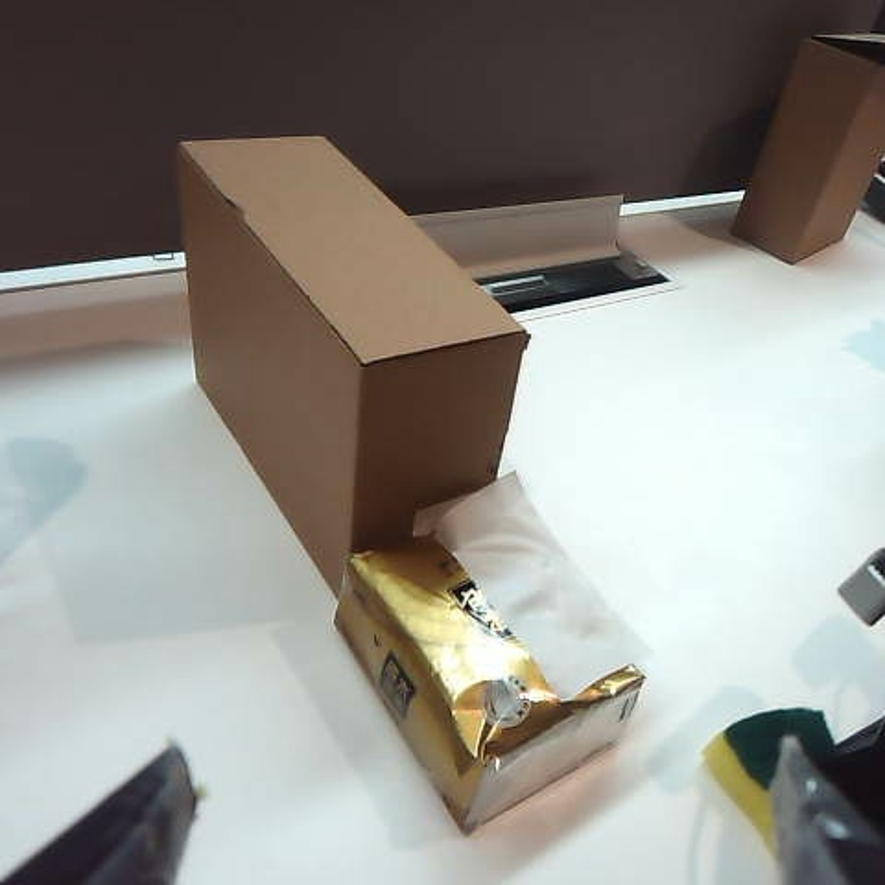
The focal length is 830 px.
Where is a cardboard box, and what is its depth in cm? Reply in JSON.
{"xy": [354, 360], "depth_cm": 36.9}
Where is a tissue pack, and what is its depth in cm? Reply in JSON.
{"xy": [469, 699], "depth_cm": 37.9}
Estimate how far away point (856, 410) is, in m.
0.788
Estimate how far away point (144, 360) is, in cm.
60.3
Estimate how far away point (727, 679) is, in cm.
49.8
